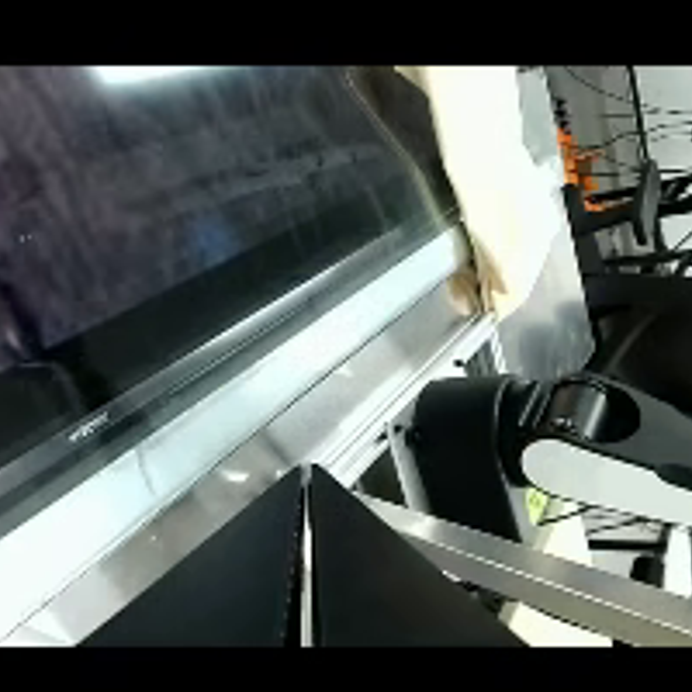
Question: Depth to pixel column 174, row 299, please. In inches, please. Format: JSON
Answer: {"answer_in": 19.2}

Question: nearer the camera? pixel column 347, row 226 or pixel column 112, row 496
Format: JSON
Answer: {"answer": "pixel column 112, row 496"}

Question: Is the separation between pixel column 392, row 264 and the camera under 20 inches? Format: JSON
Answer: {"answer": false}

